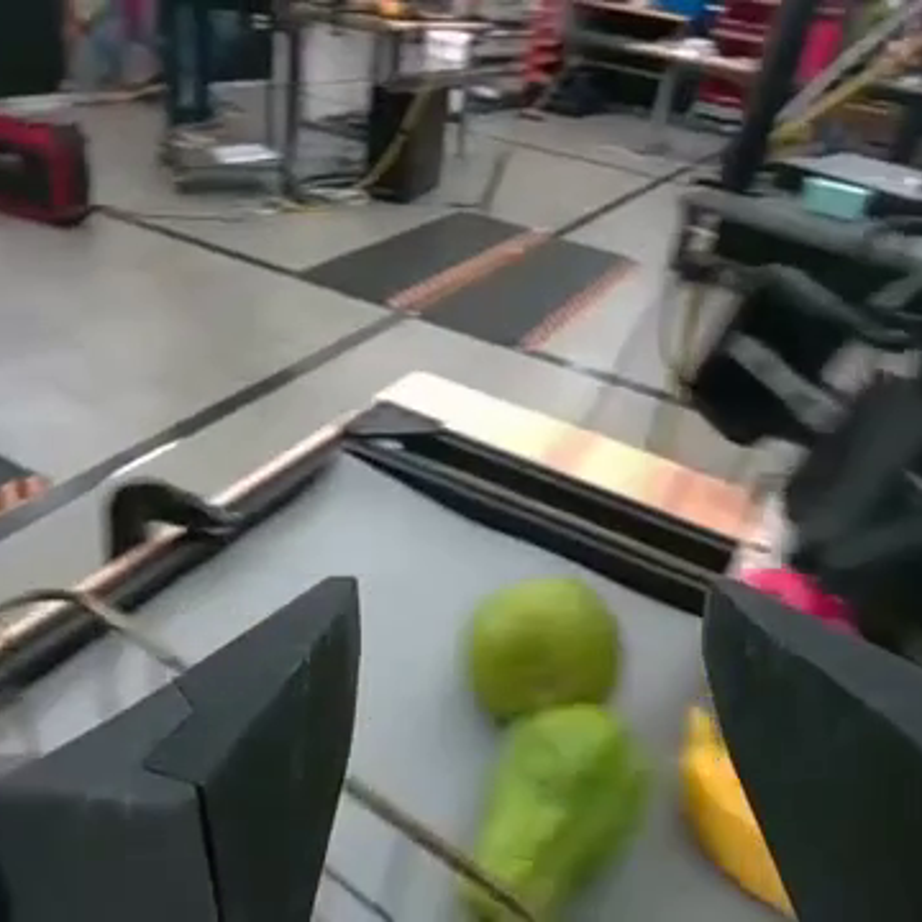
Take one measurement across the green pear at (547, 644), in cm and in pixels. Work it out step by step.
Actual size: about 7.6 cm
Edge pixels: (466, 661), (619, 630)
Apparent size = sqrt((619 - 466)^2 + (661 - 630)^2) = 156 px
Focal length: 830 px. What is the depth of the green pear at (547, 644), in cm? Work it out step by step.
Distance = focal length * actual size / apparent size = 830 * 7.6 / 156 = 40.4 cm
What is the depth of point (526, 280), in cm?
345.8
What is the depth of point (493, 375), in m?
2.654
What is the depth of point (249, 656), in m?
0.081
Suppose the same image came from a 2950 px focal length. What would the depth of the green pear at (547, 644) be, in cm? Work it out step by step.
Distance = focal length * actual size / apparent size = 2950 * 7.6 / 156 = 143.7 cm
